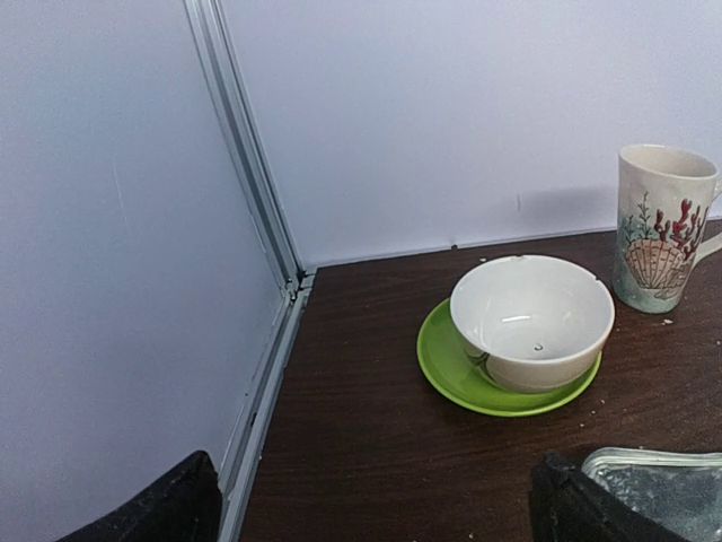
[request] right or left: which way should the bowl seen at <533, 316> be moved, in this photo, to come into line with the gripper?
[reply] left
[request] Does the mug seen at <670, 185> lie more than 44 centimetres away from the gripper's fingertips in a direct line?
[reply] no
[request] Which vertical direction in the image is the mug from the bowl seen at <533, 316>? Answer up or down.
[reply] up
